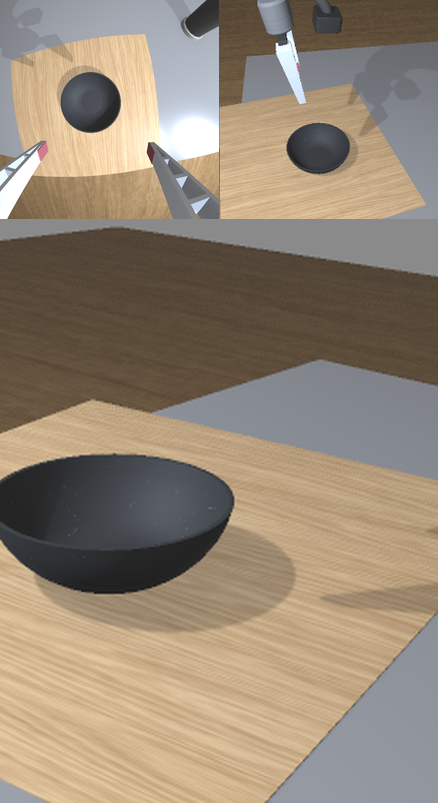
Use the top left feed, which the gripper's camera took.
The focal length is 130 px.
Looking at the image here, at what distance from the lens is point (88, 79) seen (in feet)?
1.039

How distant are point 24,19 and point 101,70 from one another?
0.360 m

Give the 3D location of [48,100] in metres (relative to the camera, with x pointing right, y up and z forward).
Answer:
(-0.175, 0.027, 0.341)

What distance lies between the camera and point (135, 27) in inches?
12.95

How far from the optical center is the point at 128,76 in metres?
0.342

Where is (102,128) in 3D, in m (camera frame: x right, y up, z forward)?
(-0.017, -0.046, 0.308)

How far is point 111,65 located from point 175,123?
0.254 meters

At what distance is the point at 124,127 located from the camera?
1.161 feet

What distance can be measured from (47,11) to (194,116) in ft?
1.990

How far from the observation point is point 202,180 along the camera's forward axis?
110.8 centimetres

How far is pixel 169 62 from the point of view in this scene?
34.2 centimetres

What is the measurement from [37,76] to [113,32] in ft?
0.856

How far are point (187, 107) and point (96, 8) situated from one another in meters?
0.425

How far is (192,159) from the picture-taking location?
1.069 meters

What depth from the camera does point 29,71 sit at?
0.330m

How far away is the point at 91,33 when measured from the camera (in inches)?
12.89

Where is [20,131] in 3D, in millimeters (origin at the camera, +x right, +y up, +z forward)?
(-291, -73, 346)
